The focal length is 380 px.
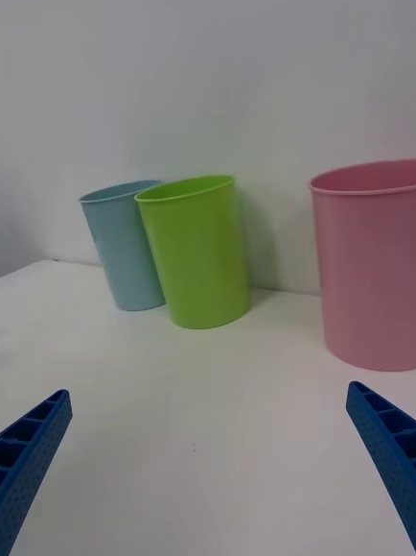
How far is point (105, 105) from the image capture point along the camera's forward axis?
2.327 ft

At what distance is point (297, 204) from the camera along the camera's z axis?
581 mm

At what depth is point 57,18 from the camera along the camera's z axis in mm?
670

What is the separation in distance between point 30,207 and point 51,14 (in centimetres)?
51.2

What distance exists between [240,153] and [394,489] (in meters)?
0.545

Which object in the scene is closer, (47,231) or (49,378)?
(49,378)

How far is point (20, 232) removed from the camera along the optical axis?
3.733 ft

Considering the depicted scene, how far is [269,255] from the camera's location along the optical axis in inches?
25.87

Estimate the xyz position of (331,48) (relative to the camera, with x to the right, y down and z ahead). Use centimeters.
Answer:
(14.6, -27.1, 45.0)

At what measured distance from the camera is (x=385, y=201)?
1.142 ft

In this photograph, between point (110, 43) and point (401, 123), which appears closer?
point (401, 123)

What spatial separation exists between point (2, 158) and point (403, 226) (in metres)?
1.020

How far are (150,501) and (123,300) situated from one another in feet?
1.354

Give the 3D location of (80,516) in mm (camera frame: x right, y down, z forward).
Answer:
(-123, 230, 353)

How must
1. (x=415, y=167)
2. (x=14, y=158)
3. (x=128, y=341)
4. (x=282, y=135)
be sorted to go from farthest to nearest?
1. (x=14, y=158)
2. (x=128, y=341)
3. (x=282, y=135)
4. (x=415, y=167)

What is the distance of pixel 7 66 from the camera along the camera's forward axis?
0.816m

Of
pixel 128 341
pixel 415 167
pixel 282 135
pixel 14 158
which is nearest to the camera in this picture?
pixel 415 167

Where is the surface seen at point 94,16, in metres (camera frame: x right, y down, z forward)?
(-0.186, -0.427, 0.623)

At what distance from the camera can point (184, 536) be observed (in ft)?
1.044

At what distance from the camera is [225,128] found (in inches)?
23.09

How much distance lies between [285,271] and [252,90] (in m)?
0.288

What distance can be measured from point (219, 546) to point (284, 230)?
447 mm

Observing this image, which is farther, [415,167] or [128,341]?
[128,341]
